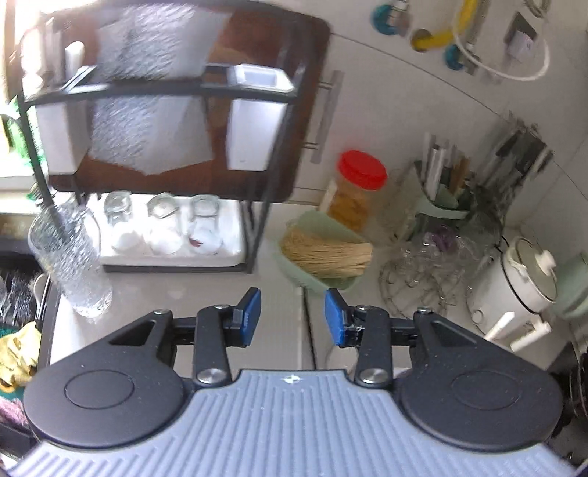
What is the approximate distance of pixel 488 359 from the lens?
0.194ft

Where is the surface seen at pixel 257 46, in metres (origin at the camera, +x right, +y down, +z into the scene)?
(-0.048, -0.245, 0.304)

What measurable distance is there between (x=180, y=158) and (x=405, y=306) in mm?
457

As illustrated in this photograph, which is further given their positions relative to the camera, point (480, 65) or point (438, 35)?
point (438, 35)

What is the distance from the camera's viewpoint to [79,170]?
1.011ft

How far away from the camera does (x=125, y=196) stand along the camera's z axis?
1.199 feet

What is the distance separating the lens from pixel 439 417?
45mm

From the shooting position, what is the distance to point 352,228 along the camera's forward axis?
0.52 metres

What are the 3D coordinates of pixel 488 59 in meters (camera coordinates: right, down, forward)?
(0.386, -0.340, 0.360)

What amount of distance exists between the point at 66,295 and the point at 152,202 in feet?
0.63

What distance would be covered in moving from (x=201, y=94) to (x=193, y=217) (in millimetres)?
216

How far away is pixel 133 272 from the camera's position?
381 mm

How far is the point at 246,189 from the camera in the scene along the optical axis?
42.4 centimetres

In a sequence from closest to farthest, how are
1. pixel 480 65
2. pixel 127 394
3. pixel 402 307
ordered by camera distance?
pixel 127 394
pixel 480 65
pixel 402 307

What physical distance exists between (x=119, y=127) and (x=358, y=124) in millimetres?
385

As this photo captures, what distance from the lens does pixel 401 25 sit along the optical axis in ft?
1.00

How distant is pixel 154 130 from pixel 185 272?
23.9 centimetres

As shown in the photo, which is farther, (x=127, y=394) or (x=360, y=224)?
(x=360, y=224)

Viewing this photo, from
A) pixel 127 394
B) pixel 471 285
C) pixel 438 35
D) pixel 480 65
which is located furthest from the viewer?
pixel 471 285

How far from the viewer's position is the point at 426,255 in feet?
1.43

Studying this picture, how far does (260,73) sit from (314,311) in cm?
35.1

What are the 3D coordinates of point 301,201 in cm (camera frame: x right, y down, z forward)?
(1.6, -6.5, 59.2)
